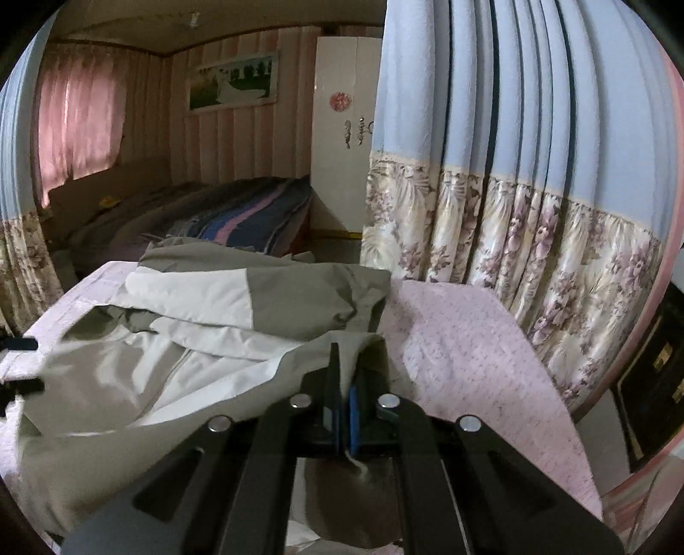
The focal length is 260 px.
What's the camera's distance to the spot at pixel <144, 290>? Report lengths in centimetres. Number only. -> 33.4
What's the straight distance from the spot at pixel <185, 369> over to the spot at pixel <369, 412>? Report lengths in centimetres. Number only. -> 29.0
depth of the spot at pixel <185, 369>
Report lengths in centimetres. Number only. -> 27.1
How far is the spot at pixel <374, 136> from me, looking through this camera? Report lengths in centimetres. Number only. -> 47.0
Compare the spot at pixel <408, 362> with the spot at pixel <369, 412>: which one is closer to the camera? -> spot at pixel <369, 412>
